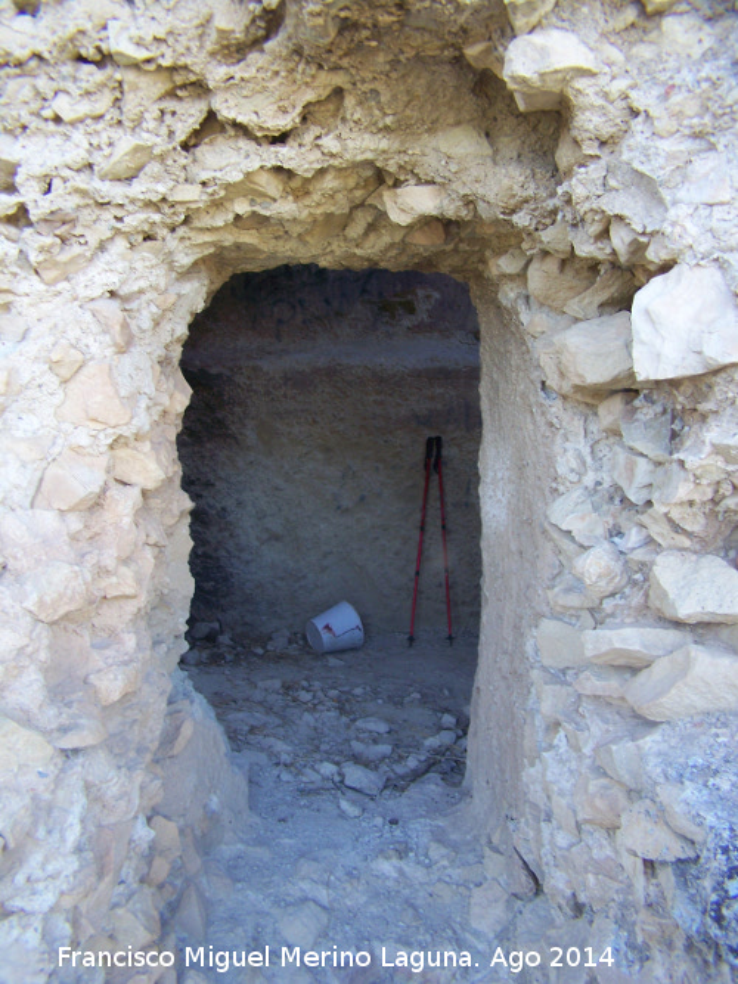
the limestone block at 630,645 depth estimate	2.77 m
max dimension of the limestone block at 630,645	0.30 m
